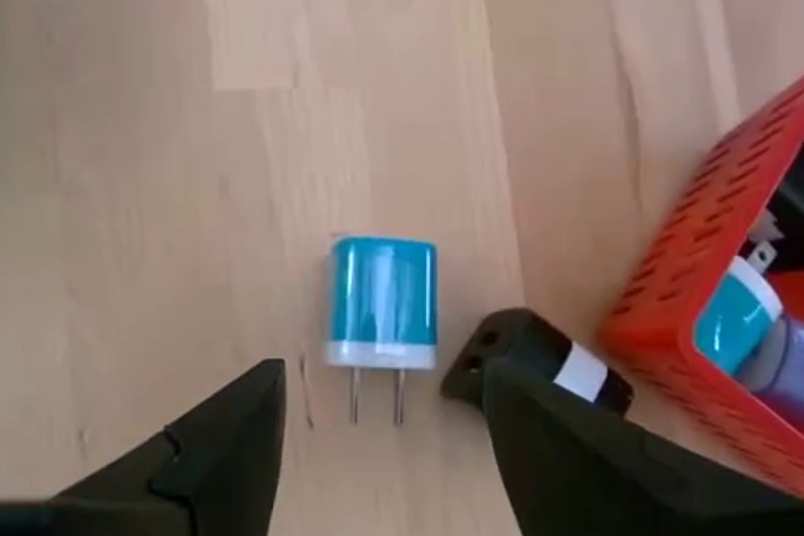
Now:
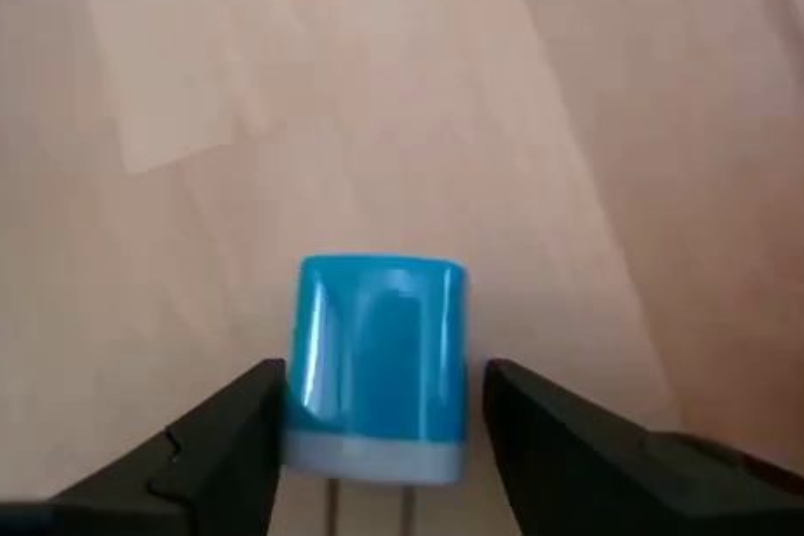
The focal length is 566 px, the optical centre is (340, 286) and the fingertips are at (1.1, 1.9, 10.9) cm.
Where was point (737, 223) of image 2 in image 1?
[580, 208]
